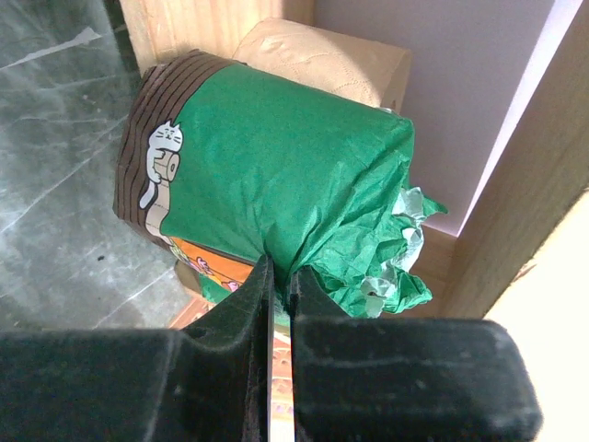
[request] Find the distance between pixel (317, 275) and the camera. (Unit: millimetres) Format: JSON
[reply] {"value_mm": 125}
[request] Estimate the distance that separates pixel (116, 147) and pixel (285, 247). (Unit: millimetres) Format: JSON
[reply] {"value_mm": 197}
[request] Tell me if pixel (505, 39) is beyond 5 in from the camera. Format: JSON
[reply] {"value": true}
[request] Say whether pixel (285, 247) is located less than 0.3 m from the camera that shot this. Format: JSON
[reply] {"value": true}
